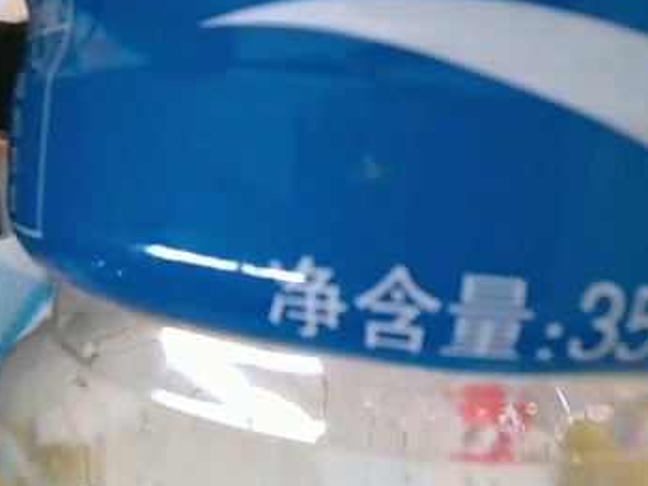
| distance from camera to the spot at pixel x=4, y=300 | 70.4 centimeters |
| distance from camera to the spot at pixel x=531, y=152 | 6.4 centimeters |
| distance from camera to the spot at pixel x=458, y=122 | 6.4 centimeters |
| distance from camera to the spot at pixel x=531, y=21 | 6.3 centimeters |
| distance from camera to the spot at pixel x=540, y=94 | 6.4 centimeters |
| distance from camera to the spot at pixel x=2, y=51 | 13.8 centimeters |
